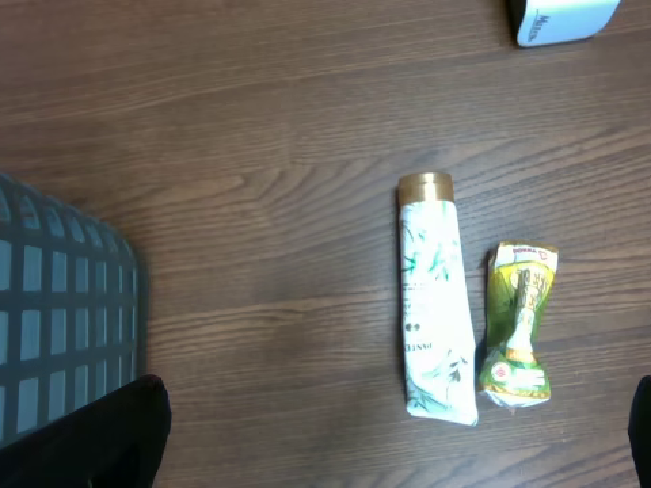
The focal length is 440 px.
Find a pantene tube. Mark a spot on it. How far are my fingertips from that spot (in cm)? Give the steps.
Where the fingertips would meet: at (386, 401), depth: about 9.5 cm
Pantene tube: at (436, 312), depth: about 36.1 cm
Ahead = object depth - fingertip depth = 36.1 - 9.5 = 26.6 cm
Right of the fingertips: about 3.8 cm
Down from the fingertips: about 2.1 cm
Straight-line distance = sqrt(ahead^2 + right^2 + down^2) = sqrt(26.6^2 + 3.8^2 + 2.1^2) = 27.0 cm
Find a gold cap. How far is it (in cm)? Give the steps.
Location: (423, 187)
Opposite edges: (398, 190), (452, 185)
Span in pixels = sqrt((452 - 398)^2 + (190 - 185)^2) = 54 px
Physical span: about 4.7 cm
Depth = focal length * physical span / span in pixels = 440 * 4.7 / 54 = 38.3 cm
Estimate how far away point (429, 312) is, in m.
0.361
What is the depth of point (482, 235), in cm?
41.5
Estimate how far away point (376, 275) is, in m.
0.409
